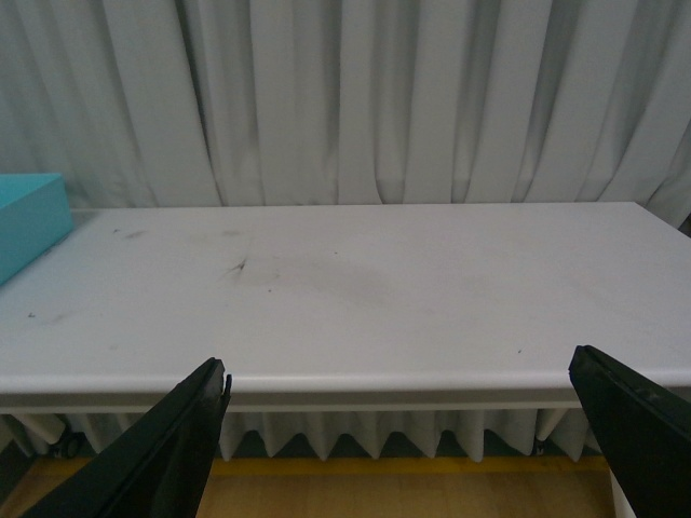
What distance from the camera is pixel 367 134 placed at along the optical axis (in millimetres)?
684

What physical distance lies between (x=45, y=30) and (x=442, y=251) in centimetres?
65.0

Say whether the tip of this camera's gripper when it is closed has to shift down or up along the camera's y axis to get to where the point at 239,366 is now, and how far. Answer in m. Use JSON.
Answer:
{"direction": "down", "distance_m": 0.085}

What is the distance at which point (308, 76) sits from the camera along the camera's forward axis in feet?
2.087

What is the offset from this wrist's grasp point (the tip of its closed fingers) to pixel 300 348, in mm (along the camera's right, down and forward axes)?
(-57, 69, 371)

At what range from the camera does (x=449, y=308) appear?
0.528 meters

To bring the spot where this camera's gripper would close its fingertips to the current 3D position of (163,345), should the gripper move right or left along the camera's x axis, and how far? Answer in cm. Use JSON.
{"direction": "left", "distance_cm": 21.3}

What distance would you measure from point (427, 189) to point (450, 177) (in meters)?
0.044

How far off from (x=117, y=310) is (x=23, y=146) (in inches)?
15.09

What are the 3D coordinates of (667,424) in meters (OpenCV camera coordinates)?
(0.054, 0.027, 0.072)

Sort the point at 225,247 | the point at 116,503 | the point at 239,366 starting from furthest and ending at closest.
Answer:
the point at 225,247 > the point at 239,366 > the point at 116,503

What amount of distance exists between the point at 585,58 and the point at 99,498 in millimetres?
766

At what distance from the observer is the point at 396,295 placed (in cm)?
55.1

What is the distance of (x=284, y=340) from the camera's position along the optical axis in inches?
19.02

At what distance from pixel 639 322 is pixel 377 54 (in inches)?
19.69

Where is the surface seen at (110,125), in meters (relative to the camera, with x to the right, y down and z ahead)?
(-0.374, -0.221, 0.678)

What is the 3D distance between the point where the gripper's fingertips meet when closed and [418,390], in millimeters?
362

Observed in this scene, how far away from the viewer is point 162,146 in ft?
2.254

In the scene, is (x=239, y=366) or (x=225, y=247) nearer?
(x=239, y=366)

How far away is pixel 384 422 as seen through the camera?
90.8 cm

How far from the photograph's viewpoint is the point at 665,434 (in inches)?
2.83

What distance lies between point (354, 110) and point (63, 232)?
51.5cm

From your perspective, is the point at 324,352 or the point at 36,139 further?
the point at 36,139

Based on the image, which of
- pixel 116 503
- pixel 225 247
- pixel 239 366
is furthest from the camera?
pixel 225 247

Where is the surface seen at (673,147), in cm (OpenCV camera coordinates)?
(54.1, -19.4, 70.4)

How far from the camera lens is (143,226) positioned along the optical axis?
719 mm
